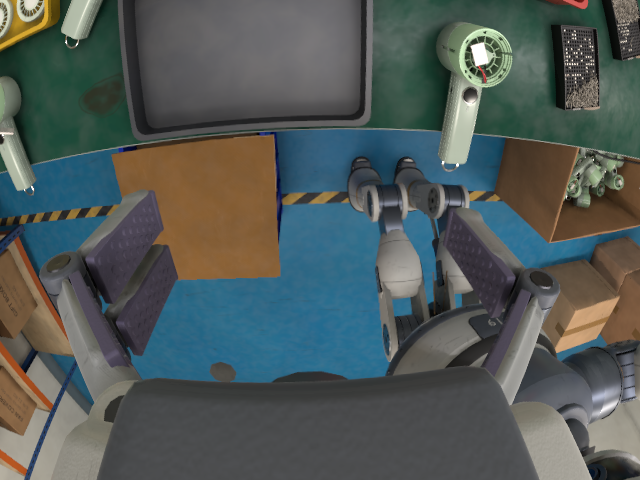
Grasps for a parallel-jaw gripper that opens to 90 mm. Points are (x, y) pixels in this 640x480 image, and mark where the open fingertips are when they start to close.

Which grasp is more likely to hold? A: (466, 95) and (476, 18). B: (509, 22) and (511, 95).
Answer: A

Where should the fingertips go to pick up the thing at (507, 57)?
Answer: [[471, 15], [471, 94]]

